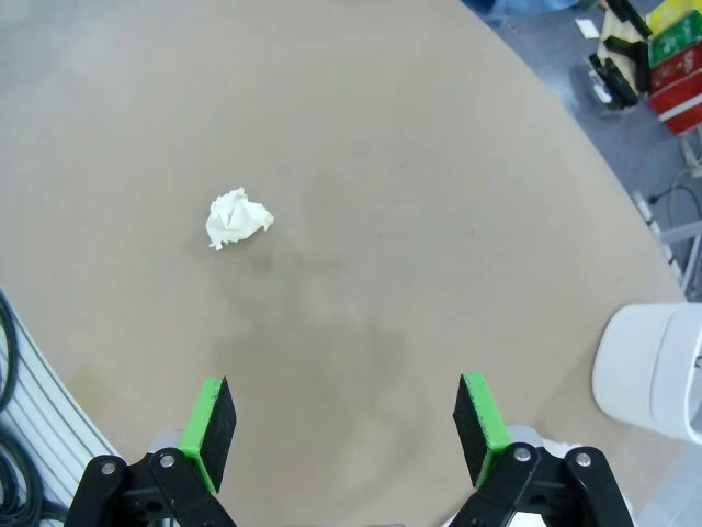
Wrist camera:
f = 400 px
- What's nearer the camera in this picture, the spot at pixel (x=676, y=371) or the spot at pixel (x=37, y=256)?
- The spot at pixel (x=676, y=371).
- What's nearer the camera in this picture, the spot at pixel (x=125, y=456) or the spot at pixel (x=620, y=256)?
- The spot at pixel (x=125, y=456).
- Please tell me the depth of the spot at pixel (x=313, y=186) as seen from the camera.
- Approx. 0.347 m.
- What's the distance to the spot at pixel (x=113, y=322) from the camera position?
- Approx. 0.313 m.
